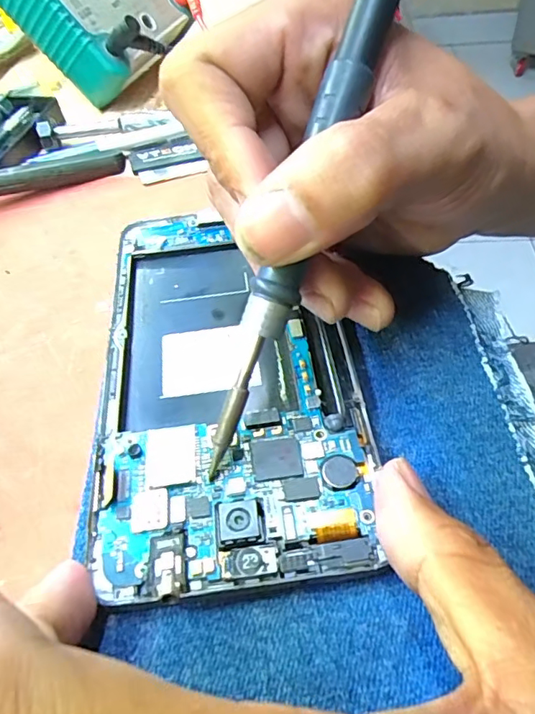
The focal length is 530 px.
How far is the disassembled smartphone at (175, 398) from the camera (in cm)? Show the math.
Edges: (191, 213), (188, 599)
Real size across the view ≈ 12.4 cm
Apparent size = √((191 − 188)² + (599 − 213)²) = 386 px
Depth = focal length × real size ÷ apparent size = 530 × 12.4 ÷ 386 = 17.0 cm
